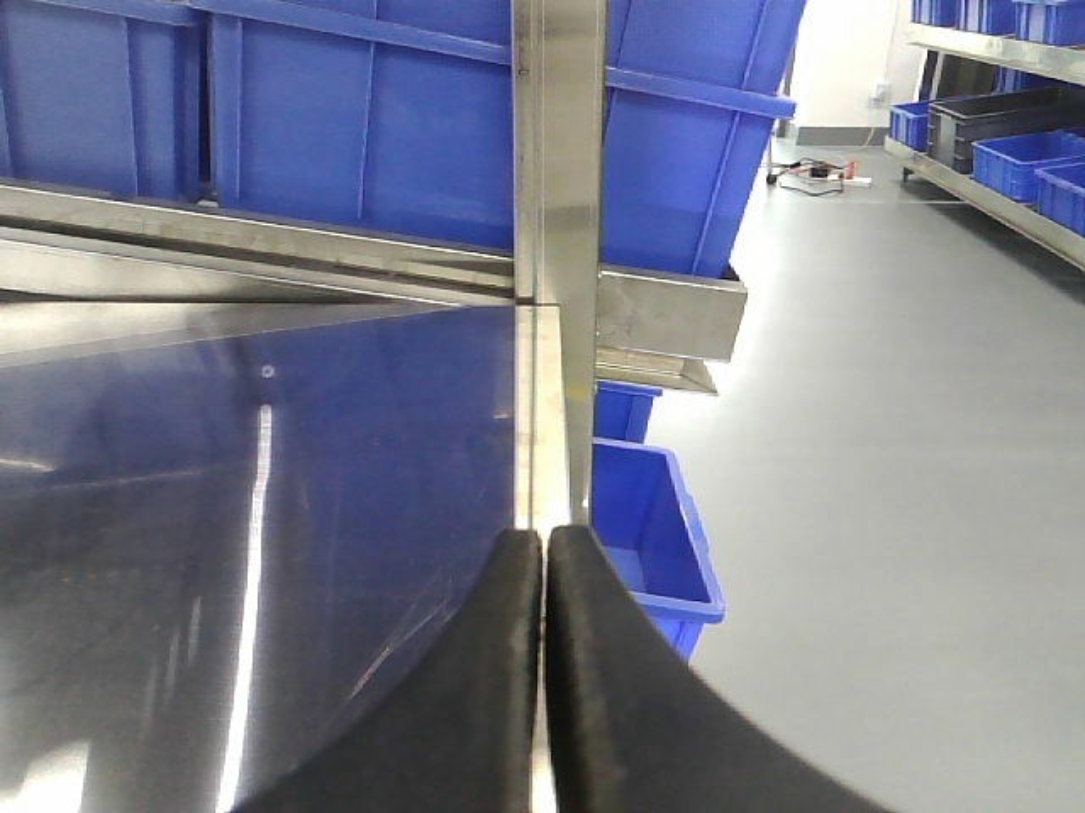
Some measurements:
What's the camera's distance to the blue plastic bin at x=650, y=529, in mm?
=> Approximately 1248 mm.
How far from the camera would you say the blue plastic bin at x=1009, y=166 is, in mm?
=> Approximately 3241 mm.
